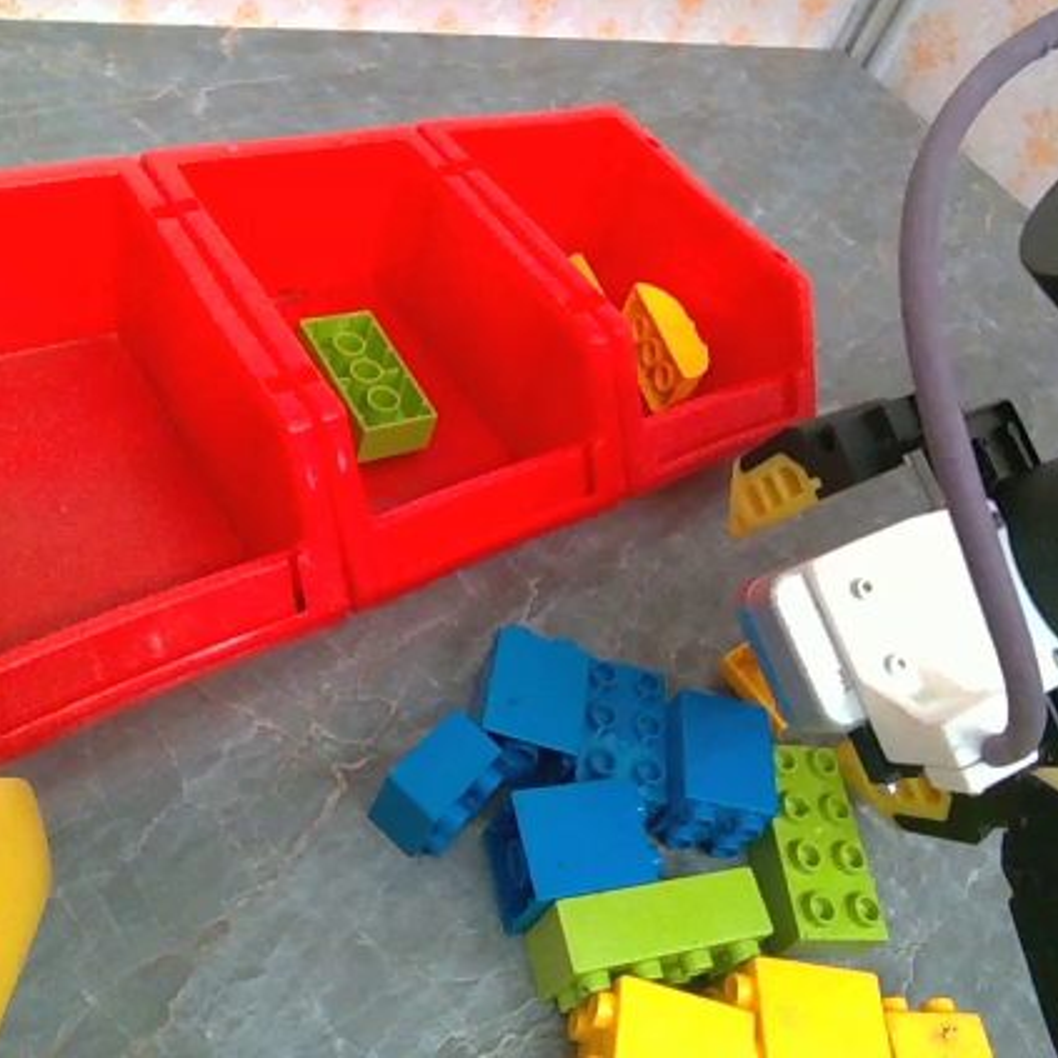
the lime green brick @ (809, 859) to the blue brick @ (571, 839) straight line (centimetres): 8.7
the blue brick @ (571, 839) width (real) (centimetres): 3.0
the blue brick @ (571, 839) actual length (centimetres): 4.8
